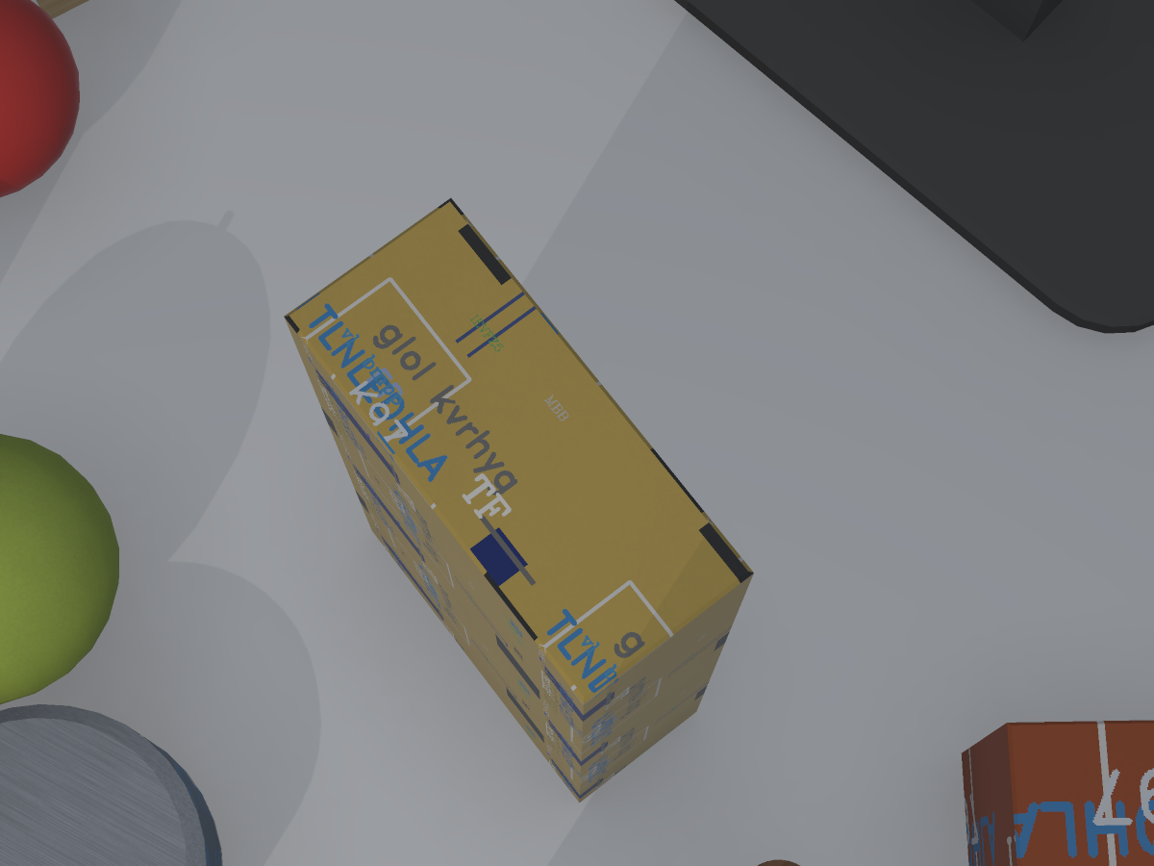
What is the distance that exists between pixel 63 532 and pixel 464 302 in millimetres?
167

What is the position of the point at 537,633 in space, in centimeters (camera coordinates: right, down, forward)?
(-0.7, 3.6, 37.9)

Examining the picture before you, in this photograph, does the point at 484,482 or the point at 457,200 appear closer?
the point at 484,482

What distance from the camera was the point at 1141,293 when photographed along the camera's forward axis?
1.903 feet

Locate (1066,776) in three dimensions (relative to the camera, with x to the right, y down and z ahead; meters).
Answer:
(0.115, 0.081, 0.493)

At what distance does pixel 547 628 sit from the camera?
37.9 centimetres

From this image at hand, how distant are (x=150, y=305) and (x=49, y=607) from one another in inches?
4.34

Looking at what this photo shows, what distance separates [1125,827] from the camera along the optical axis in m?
0.490

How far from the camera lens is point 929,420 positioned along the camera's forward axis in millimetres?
581

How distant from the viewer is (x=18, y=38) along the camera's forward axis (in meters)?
0.555

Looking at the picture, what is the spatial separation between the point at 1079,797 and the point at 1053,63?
220mm

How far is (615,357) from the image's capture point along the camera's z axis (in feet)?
1.920

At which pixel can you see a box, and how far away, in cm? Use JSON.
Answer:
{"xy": [520, 497], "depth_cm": 38.6}

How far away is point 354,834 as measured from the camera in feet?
1.804

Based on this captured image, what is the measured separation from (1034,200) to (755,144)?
0.080 metres

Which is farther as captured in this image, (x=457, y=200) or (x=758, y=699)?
(x=457, y=200)

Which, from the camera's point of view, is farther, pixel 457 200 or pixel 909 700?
pixel 457 200

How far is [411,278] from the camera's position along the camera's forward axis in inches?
15.64
